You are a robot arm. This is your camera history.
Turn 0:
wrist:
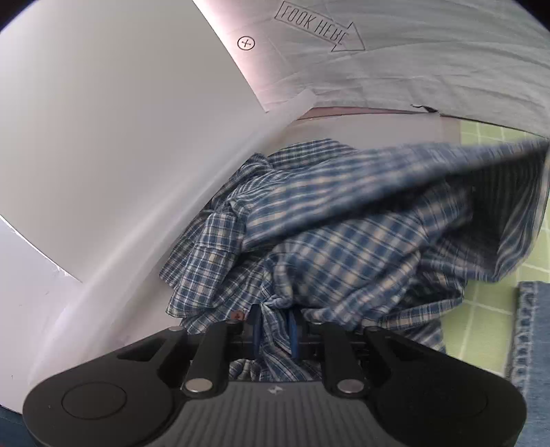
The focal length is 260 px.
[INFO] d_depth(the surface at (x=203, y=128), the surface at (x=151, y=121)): 0.056 m
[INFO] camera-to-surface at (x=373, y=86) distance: 0.318 m
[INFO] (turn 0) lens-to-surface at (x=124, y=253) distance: 0.277 m
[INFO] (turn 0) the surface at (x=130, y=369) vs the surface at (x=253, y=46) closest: the surface at (x=130, y=369)
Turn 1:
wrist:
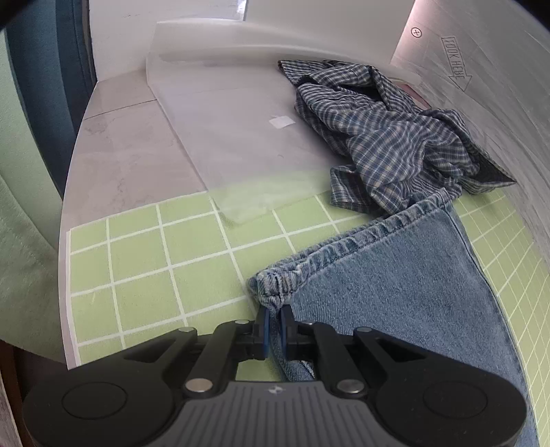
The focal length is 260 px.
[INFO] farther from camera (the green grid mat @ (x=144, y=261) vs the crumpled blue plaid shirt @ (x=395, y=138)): the crumpled blue plaid shirt
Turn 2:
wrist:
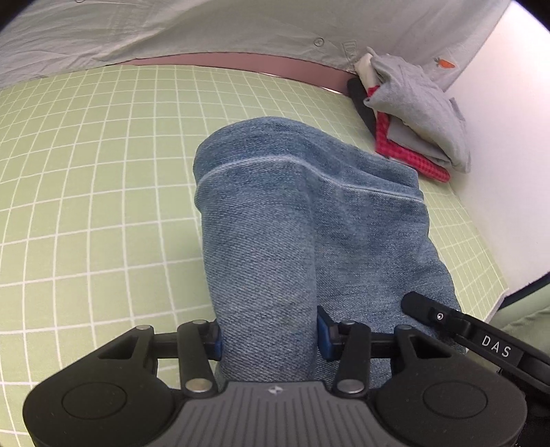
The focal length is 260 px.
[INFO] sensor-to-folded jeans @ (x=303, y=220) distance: 0.126 m
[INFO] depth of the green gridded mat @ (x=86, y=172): 0.238 m
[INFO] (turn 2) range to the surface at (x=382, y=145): 0.502 m
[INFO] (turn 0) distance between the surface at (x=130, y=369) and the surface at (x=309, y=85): 0.462 m
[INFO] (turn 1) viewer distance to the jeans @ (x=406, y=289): 0.198 m
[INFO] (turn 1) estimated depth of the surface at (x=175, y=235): 0.200 m
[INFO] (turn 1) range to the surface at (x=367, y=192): 0.227 m
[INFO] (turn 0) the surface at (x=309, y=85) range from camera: 0.375 m
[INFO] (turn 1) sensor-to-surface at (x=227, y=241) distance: 0.207 m
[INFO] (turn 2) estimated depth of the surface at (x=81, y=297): 0.182 m
